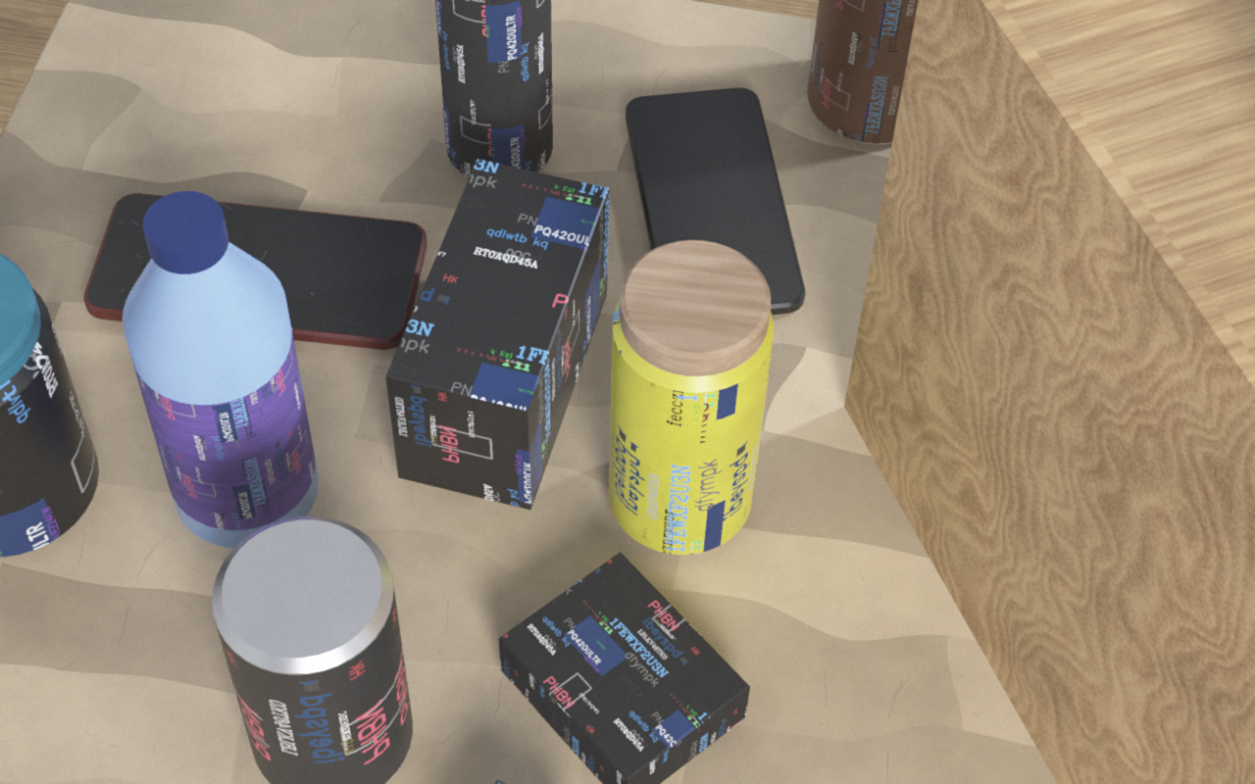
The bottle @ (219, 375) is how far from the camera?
Approx. 32.1 in.

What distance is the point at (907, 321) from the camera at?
Approx. 34.0 in.

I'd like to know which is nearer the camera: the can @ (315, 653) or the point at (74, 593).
The can @ (315, 653).

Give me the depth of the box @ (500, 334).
Approx. 35.0 in.

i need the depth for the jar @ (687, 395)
Approx. 32.1 in.

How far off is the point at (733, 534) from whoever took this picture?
Approx. 36.2 in.

